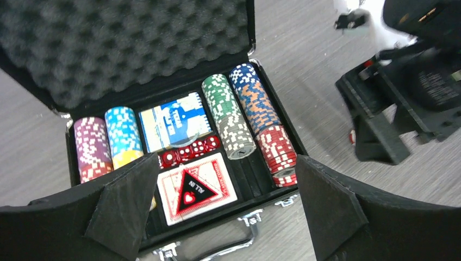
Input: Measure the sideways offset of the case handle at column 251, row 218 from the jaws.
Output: I'd say 0.029 meters right.
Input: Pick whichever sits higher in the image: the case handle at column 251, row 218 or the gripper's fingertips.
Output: The gripper's fingertips are higher in the image.
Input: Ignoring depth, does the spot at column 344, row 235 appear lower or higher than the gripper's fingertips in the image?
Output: In the image, the spot at column 344, row 235 appears lower than the gripper's fingertips.
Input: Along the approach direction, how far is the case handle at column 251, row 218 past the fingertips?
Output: 0.017 meters more.
